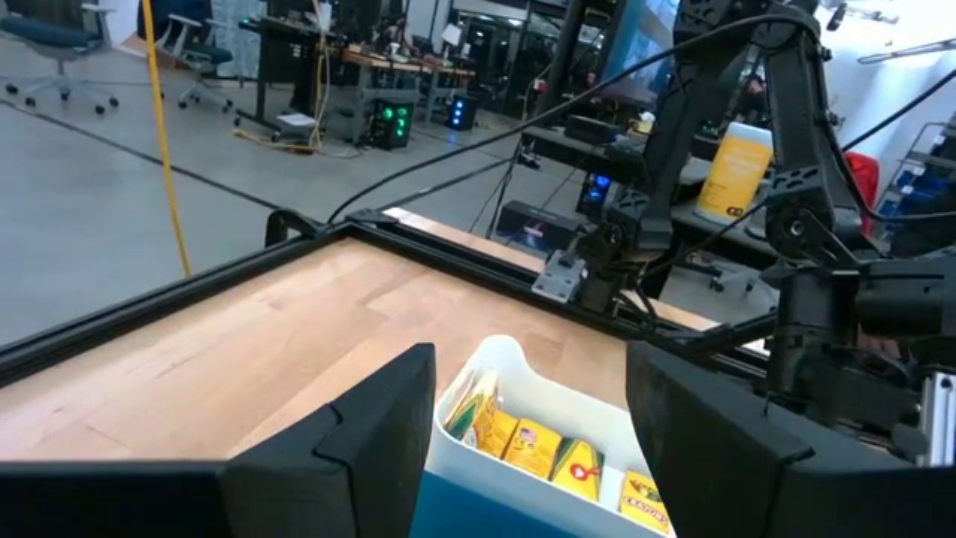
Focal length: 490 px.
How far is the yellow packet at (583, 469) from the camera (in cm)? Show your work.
Physical size ≈ 3.4 cm
Endpoints: (556, 463), (600, 473)
Size in pixels = sqrt((600 - 556)^2 + (473 - 463)^2) = 45 px
Depth = focal length * physical size / size in pixels = 490 * 3.4 / 45 = 37.0 cm
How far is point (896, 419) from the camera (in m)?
0.348
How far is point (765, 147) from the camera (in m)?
1.000
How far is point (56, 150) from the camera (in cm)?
282.9
